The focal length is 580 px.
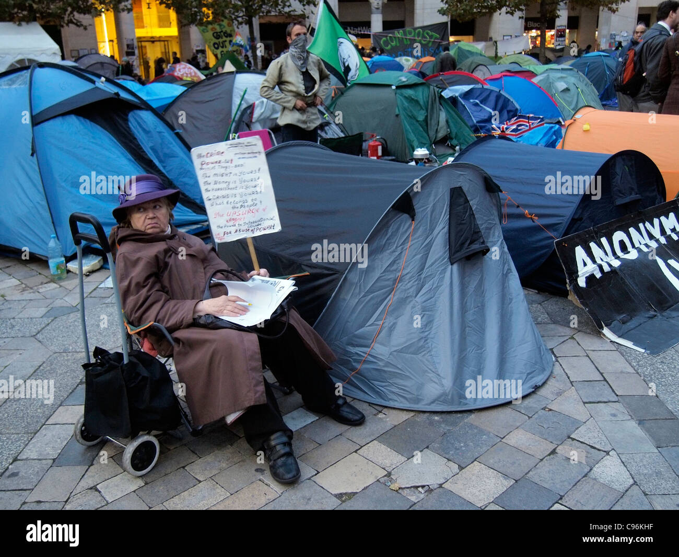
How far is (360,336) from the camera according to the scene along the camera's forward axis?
3.38 m

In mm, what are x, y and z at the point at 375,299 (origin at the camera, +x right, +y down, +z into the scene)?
(212, 122, 3359)

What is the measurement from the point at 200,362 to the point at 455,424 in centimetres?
136

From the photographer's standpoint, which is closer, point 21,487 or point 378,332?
point 21,487

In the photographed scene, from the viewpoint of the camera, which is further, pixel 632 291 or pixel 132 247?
pixel 632 291

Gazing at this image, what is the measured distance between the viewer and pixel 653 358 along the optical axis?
3.69m

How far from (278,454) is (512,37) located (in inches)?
959

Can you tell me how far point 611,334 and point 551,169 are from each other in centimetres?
138

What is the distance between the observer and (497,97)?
385 inches

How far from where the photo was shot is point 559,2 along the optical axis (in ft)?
72.0

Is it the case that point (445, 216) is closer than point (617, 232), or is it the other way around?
point (445, 216)

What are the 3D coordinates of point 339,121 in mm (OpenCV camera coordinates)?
(4, -2400, 8789)

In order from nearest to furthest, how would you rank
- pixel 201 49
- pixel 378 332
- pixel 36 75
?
1. pixel 378 332
2. pixel 36 75
3. pixel 201 49

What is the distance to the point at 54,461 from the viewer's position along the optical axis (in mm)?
2842

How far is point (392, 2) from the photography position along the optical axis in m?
32.4

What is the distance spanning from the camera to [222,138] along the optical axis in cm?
813

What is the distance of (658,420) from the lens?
305 cm

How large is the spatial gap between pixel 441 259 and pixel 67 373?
97.4 inches

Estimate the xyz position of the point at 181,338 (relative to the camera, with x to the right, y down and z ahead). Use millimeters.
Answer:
(-737, 280, 2684)

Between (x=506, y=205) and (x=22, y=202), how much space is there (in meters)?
4.59

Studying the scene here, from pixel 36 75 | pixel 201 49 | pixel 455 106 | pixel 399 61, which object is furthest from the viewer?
pixel 201 49

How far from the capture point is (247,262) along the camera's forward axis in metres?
4.01

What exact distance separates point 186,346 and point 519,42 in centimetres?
2340
